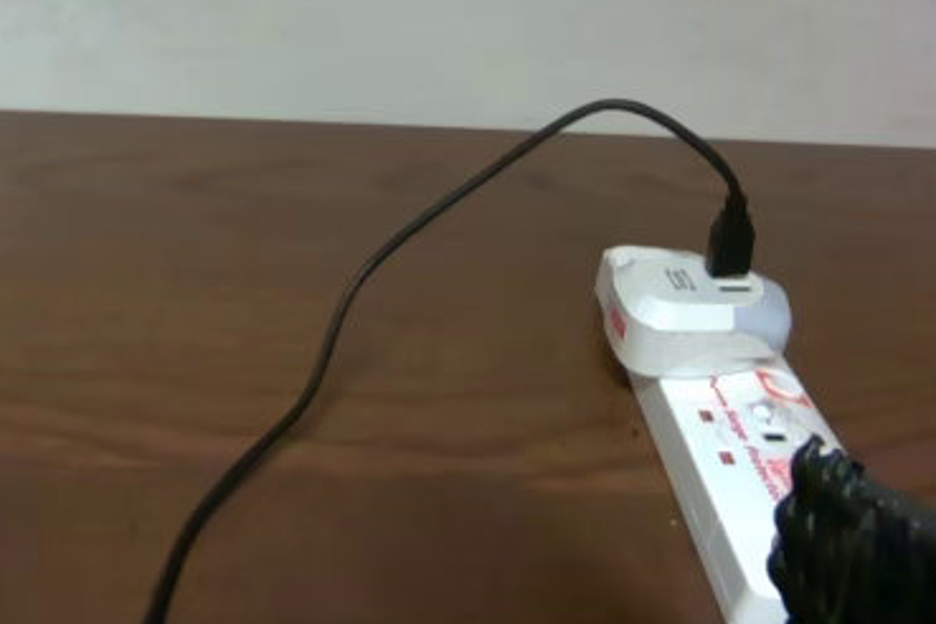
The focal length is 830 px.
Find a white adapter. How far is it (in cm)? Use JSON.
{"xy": [698, 328], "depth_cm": 32.6}
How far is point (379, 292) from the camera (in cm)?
43.3
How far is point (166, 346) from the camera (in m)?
0.392
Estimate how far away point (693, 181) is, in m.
0.547
